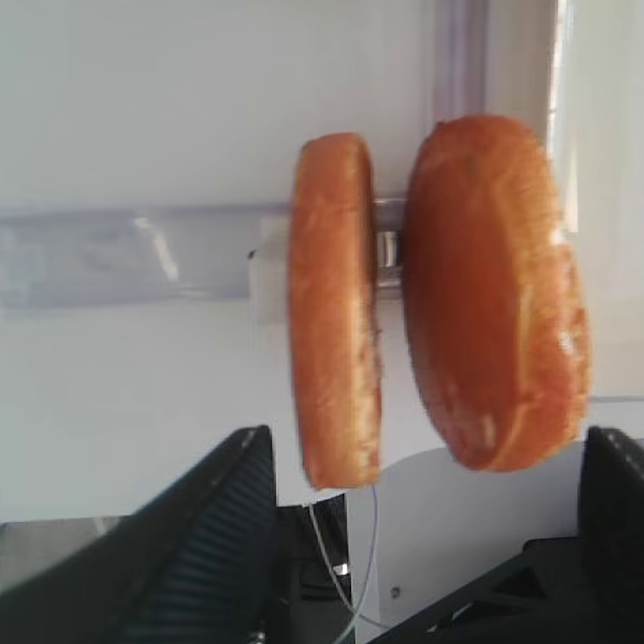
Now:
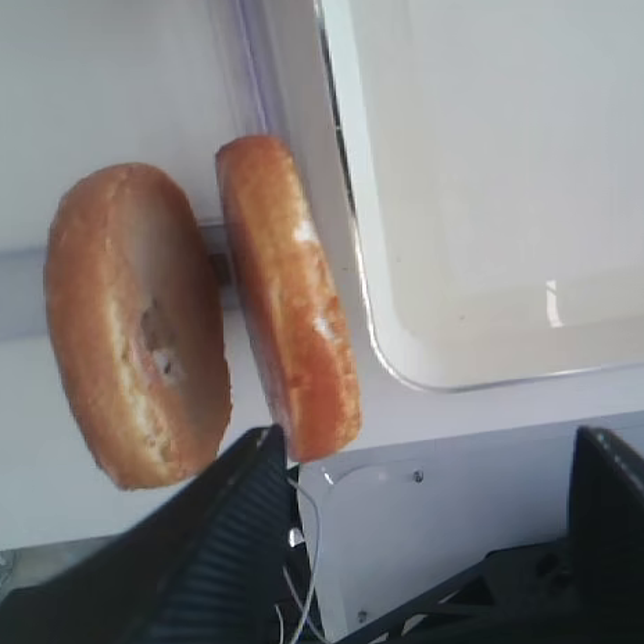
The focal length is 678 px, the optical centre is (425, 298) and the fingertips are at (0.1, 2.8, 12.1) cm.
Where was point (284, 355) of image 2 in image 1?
[521, 369]
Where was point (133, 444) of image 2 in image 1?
[348, 448]
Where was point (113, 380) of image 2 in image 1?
[346, 381]
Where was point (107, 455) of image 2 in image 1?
[318, 457]
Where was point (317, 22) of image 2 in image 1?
[559, 15]
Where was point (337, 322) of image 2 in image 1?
[581, 338]
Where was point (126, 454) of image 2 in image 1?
[337, 457]
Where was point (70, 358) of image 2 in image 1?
[307, 354]
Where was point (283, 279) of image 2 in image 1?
[536, 286]
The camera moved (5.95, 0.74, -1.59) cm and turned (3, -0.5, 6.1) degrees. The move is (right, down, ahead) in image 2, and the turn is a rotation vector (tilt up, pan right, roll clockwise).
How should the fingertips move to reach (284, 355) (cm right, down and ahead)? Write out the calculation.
Same point in image 1: (521, 369)
Lens distortion: small
With the camera's turn undone = (521, 369) rotated by (-3, 0.5, -6.1) degrees = (537, 394)
Disparity in x = 537 − 284 = 253 px
Pixels from centre = 537 − 425 = 112 px
Depth = (focal length × move right − pixels from centre × move ahead) ÷ disparity = (678 × 5.95 − 112 × (-1.59)) ÷ 253 = (4034.1 − (-178.08)) ÷ 253 = 4212.18 ÷ 253 = 16.6 cm
Right of the camera = (x − centre x) × depth ÷ focal length = (284 − 425) × 16.6 ÷ 678 = -3.5 cm
Down from the camera = (y − centre y) × depth ÷ focal length = (355 − 298) × 16.6 ÷ 678 = 1.4 cm
Offset = (right, down, depth) − fingertips = (-3.5, 1.4, 16.6) − (0.1, 2.8, 12.1) = (-3.6, -1.4, 4.5) cm
If I closed now, would that point be between the fingertips? no
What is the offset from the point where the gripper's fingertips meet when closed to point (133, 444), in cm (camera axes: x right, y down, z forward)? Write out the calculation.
Same point in image 1: (348, 448)
Lens distortion: small
With the camera's turn undone = (348, 448) rotated by (-3, 0.5, -6.1) degrees = (371, 493)
Disparity in x = 371 − 133 = 238 px
Pixels from centre = 371 − 425 = -54 px
Depth = (focal length × move right − pixels from centre × move ahead) ÷ disparity = (678 × 5.95 − (-54) × (-1.59)) ÷ 238 = (4034.1 − 85.86) ÷ 238 = 3948.24 ÷ 238 = 16.6 cm
Right of the camera = (x − centre x) × depth ÷ focal length = (133 − 425) × 16.6 ÷ 678 = -7.1 cm
Down from the camera = (y − centre y) × depth ÷ focal length = (444 − 298) × 16.6 ÷ 678 = 3.6 cm
Offset = (right, down, depth) − fingertips = (-7.1, 3.6, 16.6) − (0.1, 2.8, 12.1) = (-7.2, 0.8, 4.5) cm
If I closed now, would that point be between the fingertips? no
